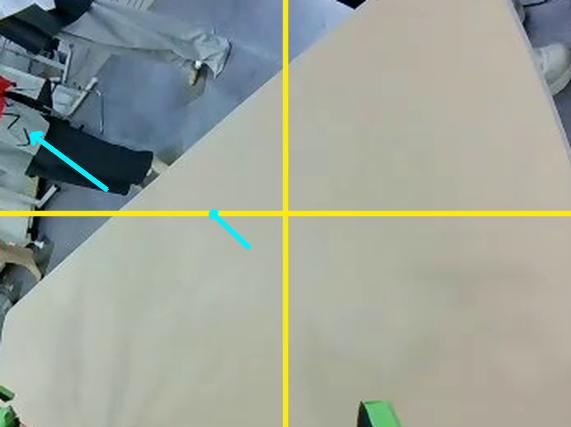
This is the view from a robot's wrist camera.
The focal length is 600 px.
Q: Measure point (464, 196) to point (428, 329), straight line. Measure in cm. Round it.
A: The 3D distance between point (464, 196) and point (428, 329) comes to 9 centimeters.
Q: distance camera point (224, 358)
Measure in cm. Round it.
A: The camera's distance to point (224, 358) comes out to 54 centimeters.
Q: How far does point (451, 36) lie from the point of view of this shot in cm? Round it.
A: Point (451, 36) sits 44 centimeters from the camera.
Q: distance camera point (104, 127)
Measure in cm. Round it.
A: Looking through the camera, point (104, 127) is about 378 centimeters away.
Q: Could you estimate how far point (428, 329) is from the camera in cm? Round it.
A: The distance from the camera to point (428, 329) is 38 centimeters.
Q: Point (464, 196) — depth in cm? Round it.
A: The camera's distance to point (464, 196) comes out to 39 centimeters.
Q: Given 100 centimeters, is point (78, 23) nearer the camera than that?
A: no
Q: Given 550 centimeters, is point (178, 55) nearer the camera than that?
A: yes
